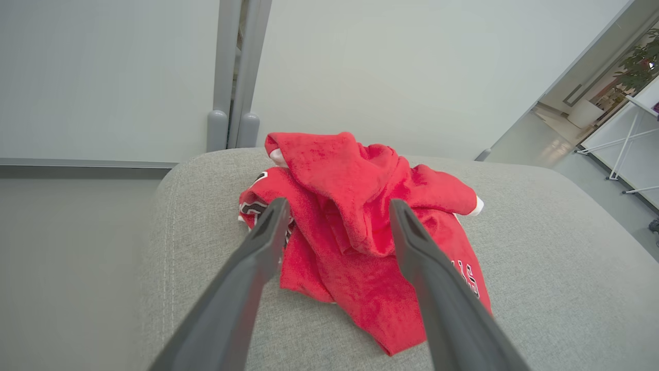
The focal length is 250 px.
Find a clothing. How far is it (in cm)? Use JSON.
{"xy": [350, 170], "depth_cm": 17.5}
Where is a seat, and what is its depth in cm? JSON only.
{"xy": [556, 247], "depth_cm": 40.7}
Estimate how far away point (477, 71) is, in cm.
69.5
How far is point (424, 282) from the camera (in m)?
0.074
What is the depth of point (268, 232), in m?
0.088
